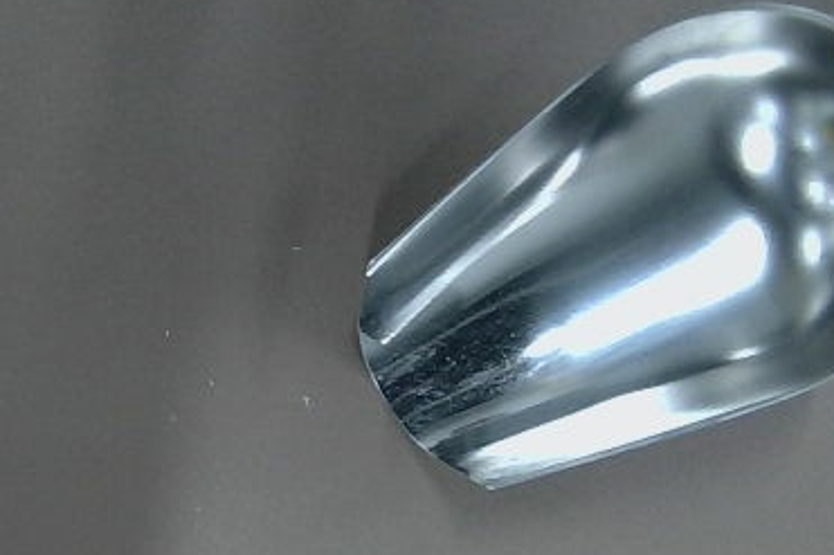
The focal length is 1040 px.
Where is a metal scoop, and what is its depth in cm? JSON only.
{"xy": [711, 228], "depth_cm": 27.1}
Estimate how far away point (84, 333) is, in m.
0.294
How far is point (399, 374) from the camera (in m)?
0.288
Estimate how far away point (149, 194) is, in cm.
29.1
